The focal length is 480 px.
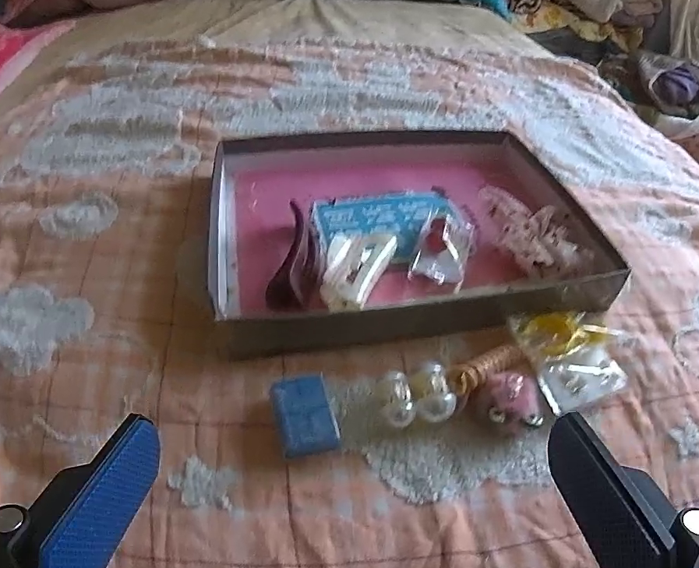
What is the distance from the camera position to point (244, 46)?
700 mm

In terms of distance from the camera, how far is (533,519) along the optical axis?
234 millimetres

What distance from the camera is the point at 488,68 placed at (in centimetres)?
74.2

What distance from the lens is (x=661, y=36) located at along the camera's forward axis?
142.8 cm

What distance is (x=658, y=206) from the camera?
0.463 meters

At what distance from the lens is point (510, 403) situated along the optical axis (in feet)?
0.861

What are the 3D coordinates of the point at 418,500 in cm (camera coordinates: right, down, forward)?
(3.8, 11.8, 24.1)

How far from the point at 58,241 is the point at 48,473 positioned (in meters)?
0.214

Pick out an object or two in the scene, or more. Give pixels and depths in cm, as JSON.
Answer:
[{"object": "pink charm", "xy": [508, 401], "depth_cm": 26.3}, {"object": "orange cloud-pattern quilt", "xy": [274, 534], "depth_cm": 22.3}, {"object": "small blue box", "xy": [305, 417], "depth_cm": 24.8}, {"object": "white hair clip", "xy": [352, 265], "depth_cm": 32.1}, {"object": "bagged earring card", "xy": [582, 378], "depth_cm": 29.1}, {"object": "pink floor", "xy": [266, 183], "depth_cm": 43.4}]

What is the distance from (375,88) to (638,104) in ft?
3.974

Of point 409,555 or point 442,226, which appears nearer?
point 409,555

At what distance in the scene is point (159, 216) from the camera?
0.390 metres

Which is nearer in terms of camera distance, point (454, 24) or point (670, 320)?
point (670, 320)

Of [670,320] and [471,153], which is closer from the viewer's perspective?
[670,320]

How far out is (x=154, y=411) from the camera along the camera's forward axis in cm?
26.0

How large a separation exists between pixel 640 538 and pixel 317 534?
0.194m

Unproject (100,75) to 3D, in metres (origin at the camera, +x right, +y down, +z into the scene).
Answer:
(-0.394, -0.331, 0.635)

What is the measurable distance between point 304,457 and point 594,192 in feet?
1.375
